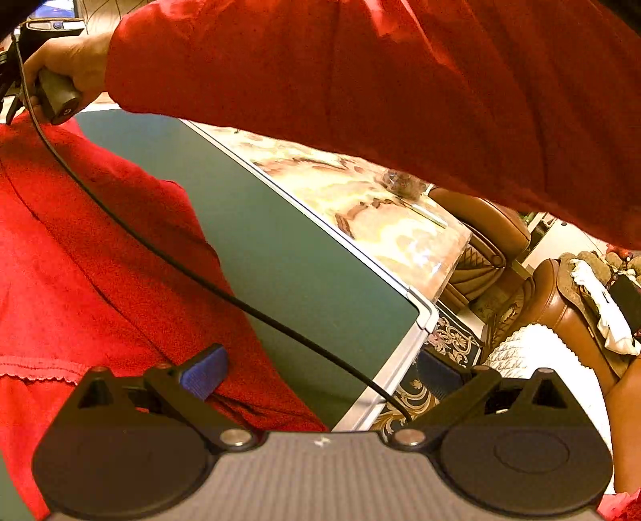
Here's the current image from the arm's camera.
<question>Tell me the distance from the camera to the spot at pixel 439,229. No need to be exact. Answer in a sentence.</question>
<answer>It's 23 inches away.</answer>
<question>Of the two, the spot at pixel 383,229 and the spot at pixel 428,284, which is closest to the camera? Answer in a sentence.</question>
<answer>That would be the spot at pixel 428,284.</answer>
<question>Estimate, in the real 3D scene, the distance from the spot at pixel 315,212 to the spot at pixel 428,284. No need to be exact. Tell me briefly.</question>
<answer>approx 7 inches</answer>
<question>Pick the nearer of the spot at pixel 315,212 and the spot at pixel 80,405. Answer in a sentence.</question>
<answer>The spot at pixel 80,405 is nearer the lens.</answer>
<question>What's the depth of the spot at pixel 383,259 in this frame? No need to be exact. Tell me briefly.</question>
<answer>15 inches, roughly.</answer>
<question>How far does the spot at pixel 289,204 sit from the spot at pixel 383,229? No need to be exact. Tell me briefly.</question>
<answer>Roughly 7 inches in a straight line.</answer>
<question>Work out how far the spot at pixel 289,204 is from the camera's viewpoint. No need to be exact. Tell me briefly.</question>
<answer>14 inches or so.</answer>
